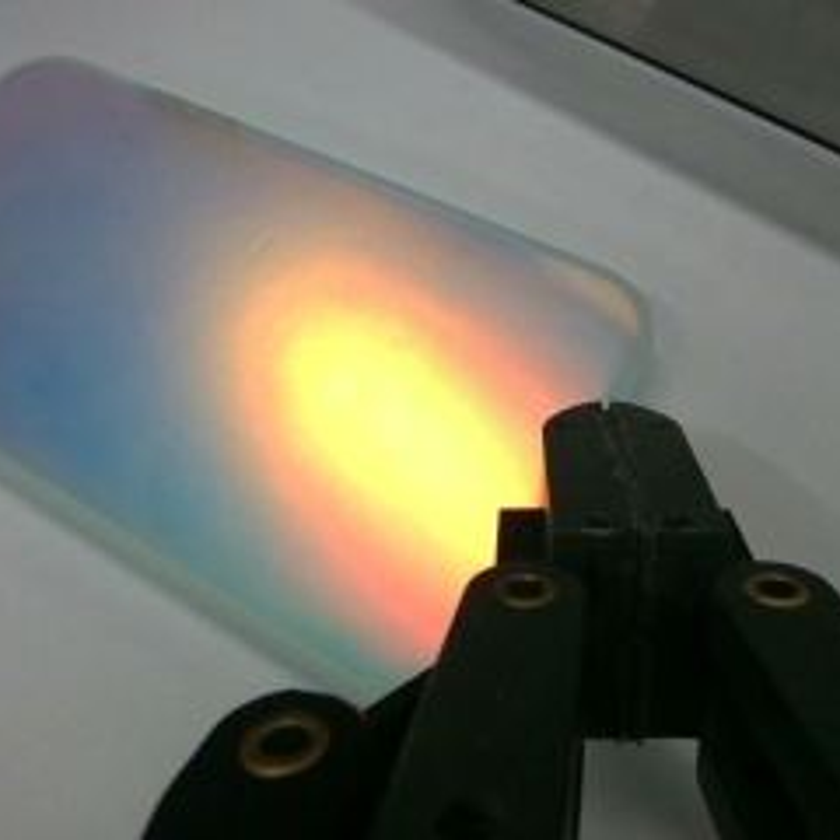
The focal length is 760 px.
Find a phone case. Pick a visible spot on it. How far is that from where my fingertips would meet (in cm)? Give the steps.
Where the fingertips would meet: pixel (597, 463), depth ≈ 11.2 cm
Phone case: pixel (246, 355), depth ≈ 13.3 cm
Ahead = object depth - fingertip depth = 13.3 - 11.2 = 2.1 cm
Right of the fingertips ≈ -6.0 cm
Down from the fingertips ≈ -1.8 cm
Distance = √(ahead² + right² + down²) = √(2.1² + (-6.0)² + (-1.8)²) = 6.6 cm
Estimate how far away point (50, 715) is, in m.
0.108
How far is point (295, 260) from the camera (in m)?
0.143
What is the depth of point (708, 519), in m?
0.075
